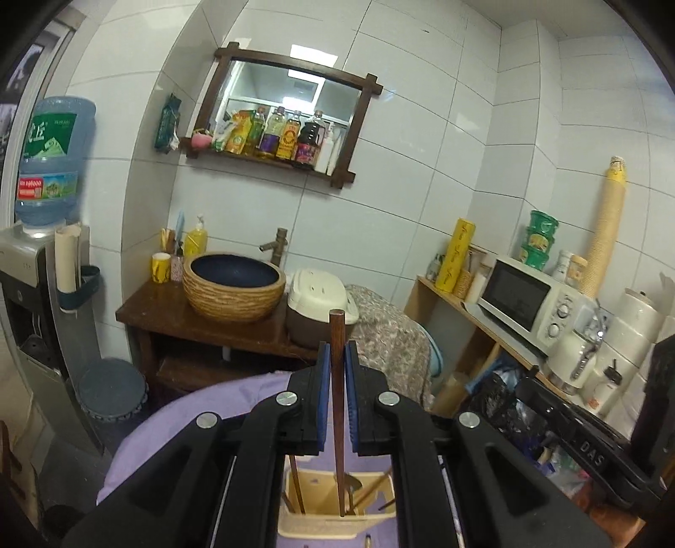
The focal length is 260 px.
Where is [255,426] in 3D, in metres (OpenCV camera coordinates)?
(-0.023, 0.040, 0.062)

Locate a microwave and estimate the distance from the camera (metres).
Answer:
(532,299), 0.753 metres

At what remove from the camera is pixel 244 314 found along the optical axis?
0.779 meters

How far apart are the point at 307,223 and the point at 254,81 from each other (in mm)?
728

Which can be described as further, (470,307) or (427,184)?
(427,184)

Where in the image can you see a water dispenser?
(38, 295)

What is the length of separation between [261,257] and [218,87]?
0.829 metres

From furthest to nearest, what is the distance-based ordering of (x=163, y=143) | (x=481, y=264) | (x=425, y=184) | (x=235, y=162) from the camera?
(x=425, y=184) > (x=481, y=264) > (x=235, y=162) > (x=163, y=143)

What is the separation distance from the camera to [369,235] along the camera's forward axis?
4.010ft

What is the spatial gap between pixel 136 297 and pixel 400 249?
1.211m

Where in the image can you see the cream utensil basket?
(333, 527)

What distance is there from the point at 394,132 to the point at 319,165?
0.422 meters

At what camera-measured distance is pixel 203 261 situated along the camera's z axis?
90.2 cm

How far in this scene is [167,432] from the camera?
1.168 feet

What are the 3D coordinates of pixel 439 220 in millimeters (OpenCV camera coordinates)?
(542, -333, 1274)

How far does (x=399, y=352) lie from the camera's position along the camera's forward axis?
2.954 ft

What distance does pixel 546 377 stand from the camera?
1.841 feet

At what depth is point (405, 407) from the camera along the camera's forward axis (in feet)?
0.231

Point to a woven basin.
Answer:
[234,286]

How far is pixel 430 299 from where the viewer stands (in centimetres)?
141.7

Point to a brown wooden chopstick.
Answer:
[338,405]

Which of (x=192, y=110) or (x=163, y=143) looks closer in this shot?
(x=163, y=143)
